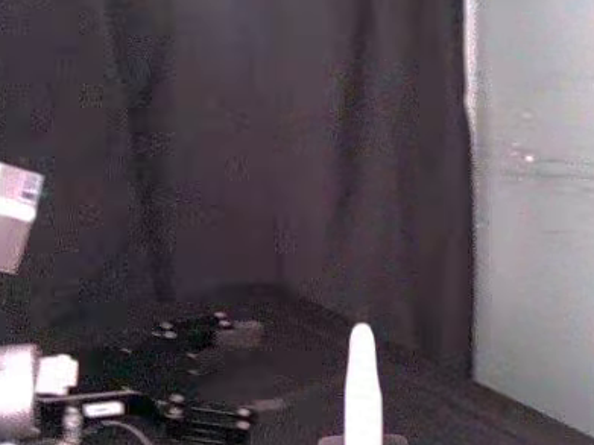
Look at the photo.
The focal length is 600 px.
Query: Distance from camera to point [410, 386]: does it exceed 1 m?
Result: no
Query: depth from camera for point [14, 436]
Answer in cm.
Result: 36.5
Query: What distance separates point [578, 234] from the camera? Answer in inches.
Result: 30.2
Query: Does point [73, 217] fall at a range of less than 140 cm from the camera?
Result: yes
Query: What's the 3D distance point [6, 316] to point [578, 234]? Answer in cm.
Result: 73.4
